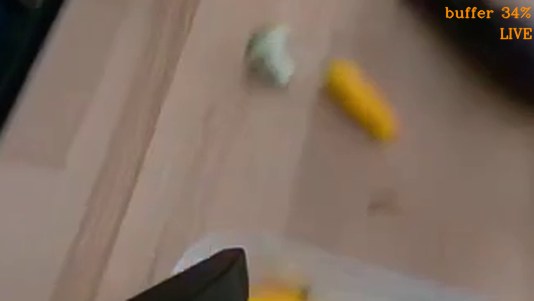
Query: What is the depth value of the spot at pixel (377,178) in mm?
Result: 318
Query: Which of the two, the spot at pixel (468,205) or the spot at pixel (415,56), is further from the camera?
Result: spot at pixel (415,56)
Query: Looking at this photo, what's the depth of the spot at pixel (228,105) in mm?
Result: 355
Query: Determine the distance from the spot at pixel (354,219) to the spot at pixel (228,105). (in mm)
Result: 112
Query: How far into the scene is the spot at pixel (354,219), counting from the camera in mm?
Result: 309
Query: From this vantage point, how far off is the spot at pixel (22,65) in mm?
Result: 388
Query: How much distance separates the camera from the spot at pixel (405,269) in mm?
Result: 292
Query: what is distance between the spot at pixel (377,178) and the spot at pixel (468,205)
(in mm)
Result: 58
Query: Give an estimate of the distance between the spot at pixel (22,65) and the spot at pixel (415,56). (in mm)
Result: 261
